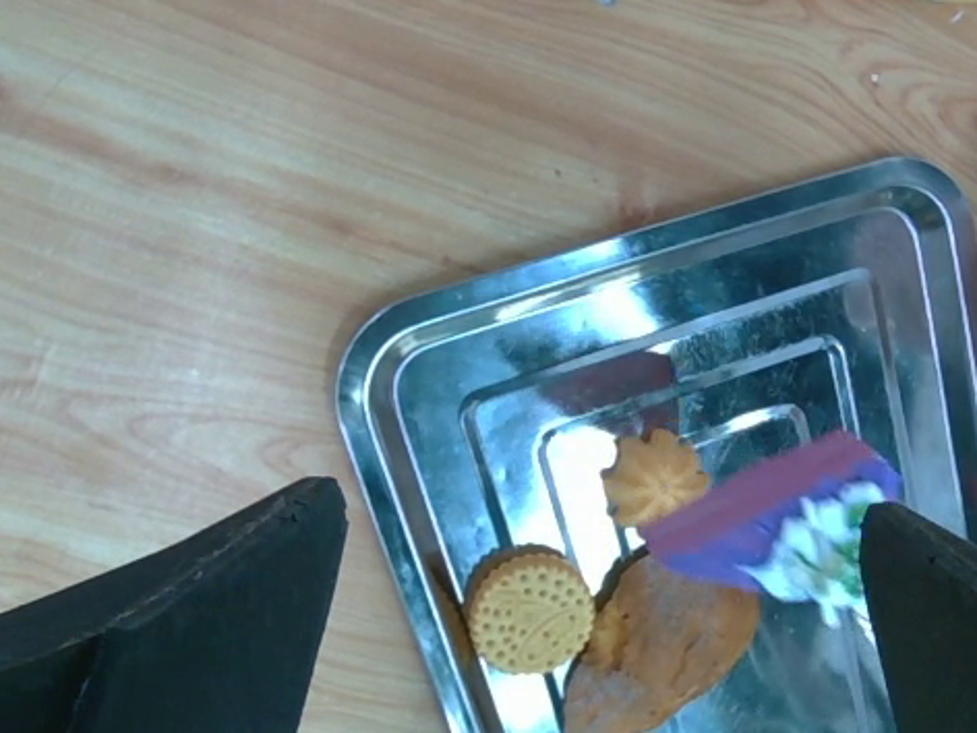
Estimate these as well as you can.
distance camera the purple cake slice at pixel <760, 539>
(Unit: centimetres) Roughly 24.1 centimetres from the viewpoint.
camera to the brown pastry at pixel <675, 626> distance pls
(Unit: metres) Its depth is about 0.342 metres.
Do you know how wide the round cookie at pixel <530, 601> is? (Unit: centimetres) Around 4.8 centimetres across.
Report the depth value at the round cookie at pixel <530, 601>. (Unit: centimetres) Looks like 33.7 centimetres.
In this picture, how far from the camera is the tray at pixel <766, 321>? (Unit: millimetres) Its depth is about 353 millimetres.
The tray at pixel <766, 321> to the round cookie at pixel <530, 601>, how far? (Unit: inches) ~5.6 inches
